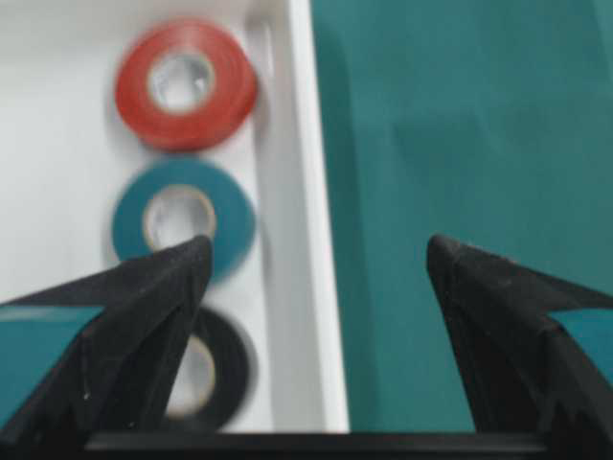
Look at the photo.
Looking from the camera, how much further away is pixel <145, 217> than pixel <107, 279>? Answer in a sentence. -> Relative to the camera, pixel <145, 217> is deeper than pixel <107, 279> by 18.7 centimetres.
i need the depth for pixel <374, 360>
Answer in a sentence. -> The range from the camera to pixel <374, 360> is 30.0 centimetres.
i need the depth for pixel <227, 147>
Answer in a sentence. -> The distance from the camera to pixel <227, 147> is 33.3 centimetres.
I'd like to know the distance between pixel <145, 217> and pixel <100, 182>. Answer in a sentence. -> Pixel <100, 182> lies at a distance from pixel <145, 217> of about 4.8 centimetres.
